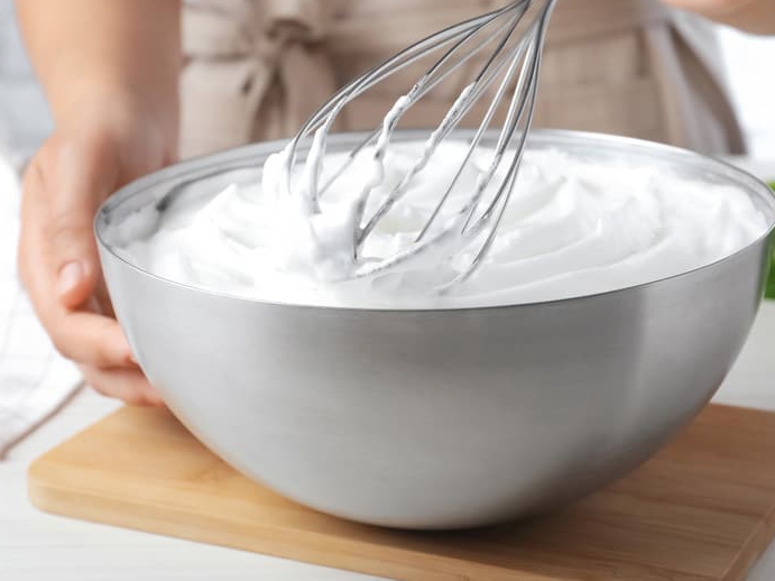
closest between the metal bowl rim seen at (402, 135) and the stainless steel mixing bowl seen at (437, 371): the stainless steel mixing bowl
